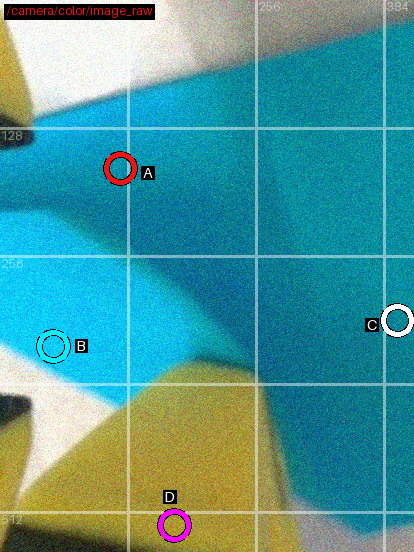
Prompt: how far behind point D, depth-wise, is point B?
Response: Approximately 64 millimetres

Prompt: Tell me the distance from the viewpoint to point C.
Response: Approximately 133 millimetres

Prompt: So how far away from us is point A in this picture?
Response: Approximately 135 millimetres

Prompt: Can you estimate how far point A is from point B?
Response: Approximately 46 millimetres

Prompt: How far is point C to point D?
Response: Approximately 57 millimetres

